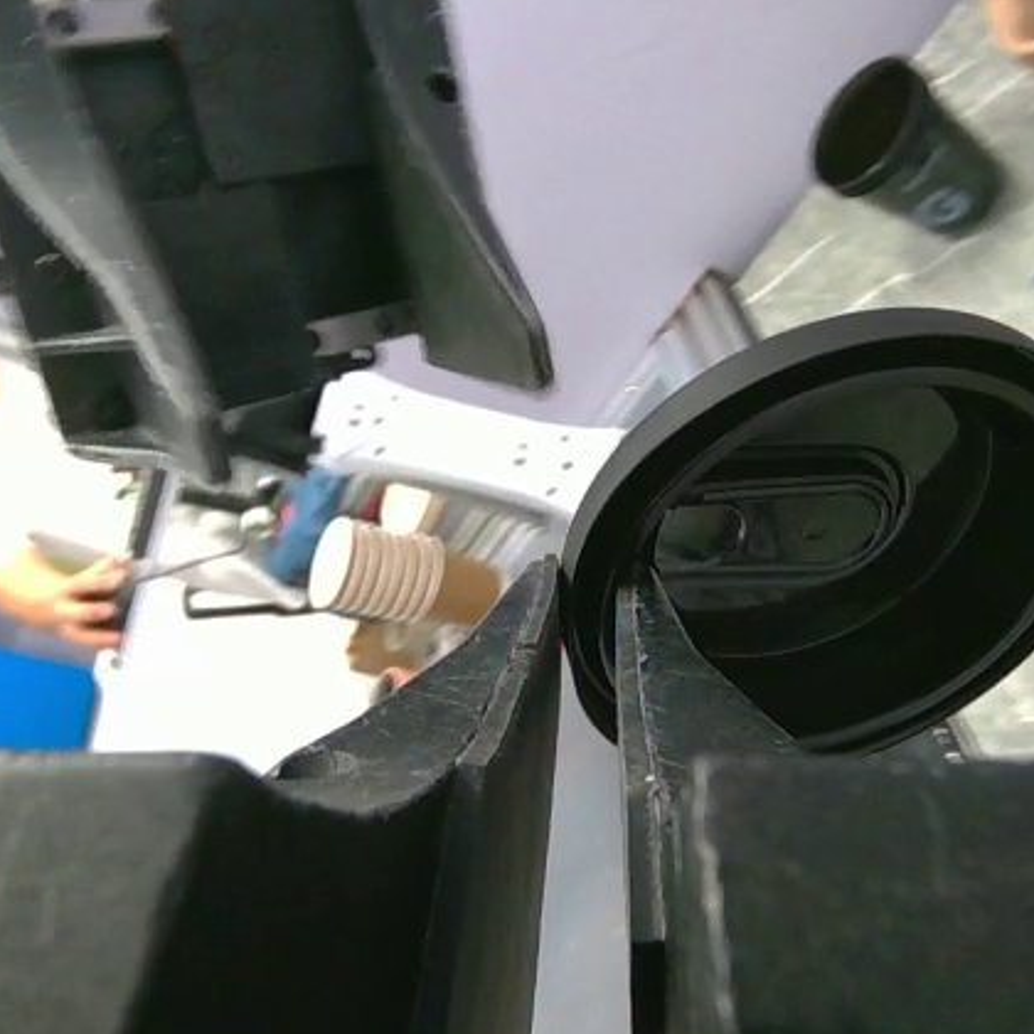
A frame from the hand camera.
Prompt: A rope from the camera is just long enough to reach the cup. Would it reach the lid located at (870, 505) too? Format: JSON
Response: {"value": "yes"}

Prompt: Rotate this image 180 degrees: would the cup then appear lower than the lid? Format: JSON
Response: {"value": "yes"}

